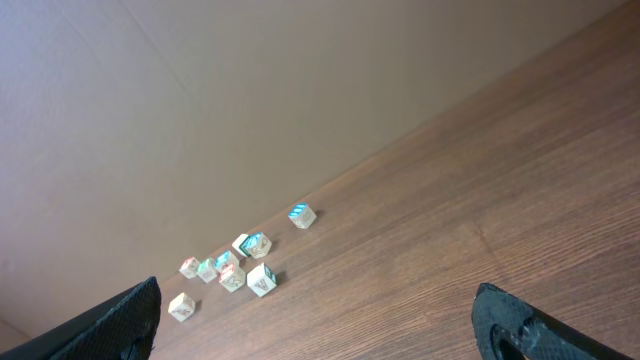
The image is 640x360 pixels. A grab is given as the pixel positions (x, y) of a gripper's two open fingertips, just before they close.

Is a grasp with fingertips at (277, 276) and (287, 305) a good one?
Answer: No

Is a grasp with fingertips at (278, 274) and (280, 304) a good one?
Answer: No

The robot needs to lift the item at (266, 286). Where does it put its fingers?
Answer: [[252, 293], [280, 273]]

